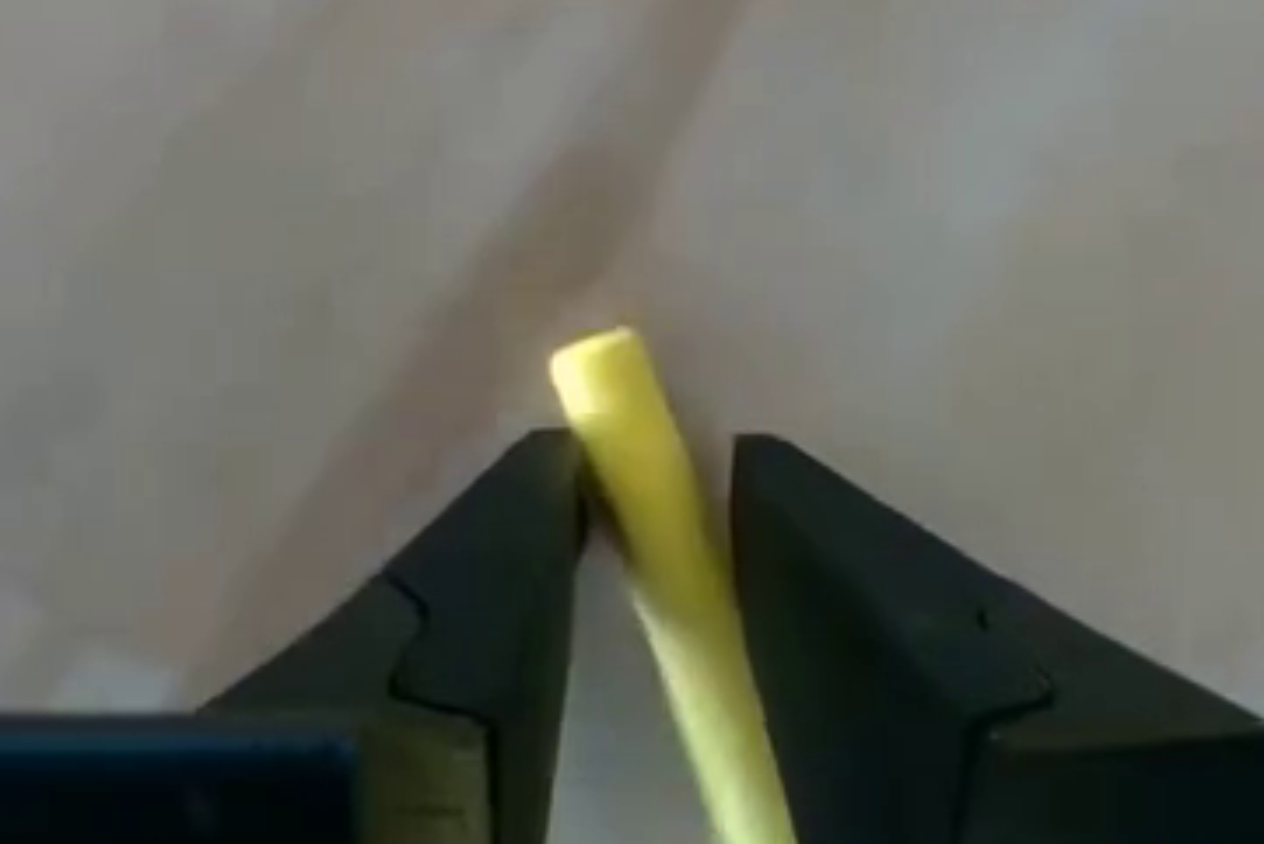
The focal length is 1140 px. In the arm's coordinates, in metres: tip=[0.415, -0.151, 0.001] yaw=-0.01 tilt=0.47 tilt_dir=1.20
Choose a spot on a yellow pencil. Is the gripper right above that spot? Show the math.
Yellow pencil: at (624, 411)
Going straight down, the gripper lands at: (666, 495)
Gap right in the image ≈ -0.007 m
Gap up in the image ≈ 0.008 m
Image right, in the arm's axes = (cos(yaw), sin(yaw)) = (cos(-0.01), sin(-0.01)) = (1.000, -0.010)
Image up, in the arm's axes = (-sin(yaw), cos(yaw)) = (0.010, 1.000)
Move = gap right · image right + gap up · image up = -0.007 · (1.000, -0.010) + 0.008 · (0.010, 1.000) = (-0.007, 0.008) m
Goal = tip + move = (0.415, -0.151) + (-0.007, 0.008) = (0.408, -0.143) m
Distance to move = √((-0.007)² + 0.008²) = 0.011 m
Lined up (within 0.02 m)? 0.011 < 0.02, so yes
